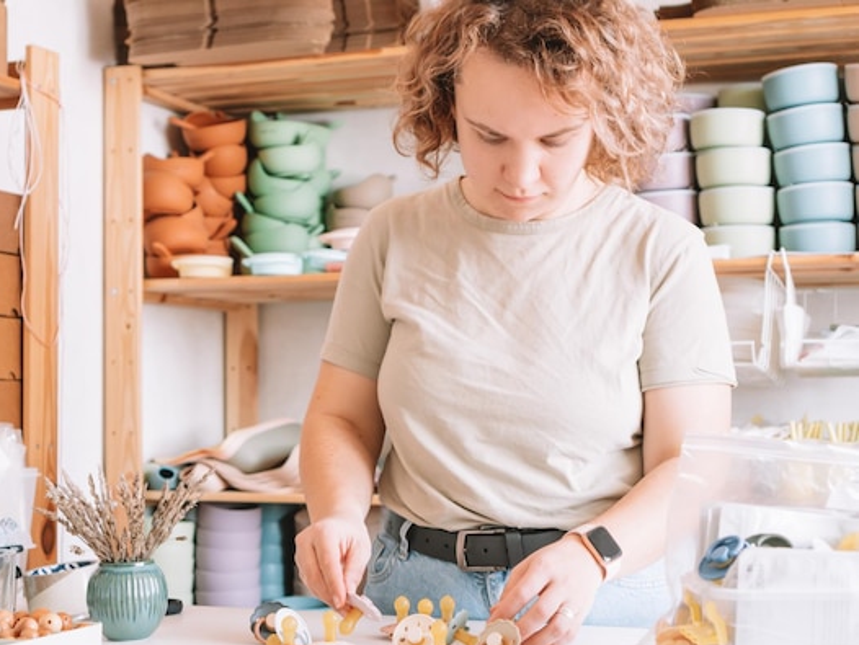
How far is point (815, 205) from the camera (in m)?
2.398
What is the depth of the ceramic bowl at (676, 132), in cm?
252.7
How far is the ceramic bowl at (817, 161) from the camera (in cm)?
240.6
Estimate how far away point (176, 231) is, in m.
2.809
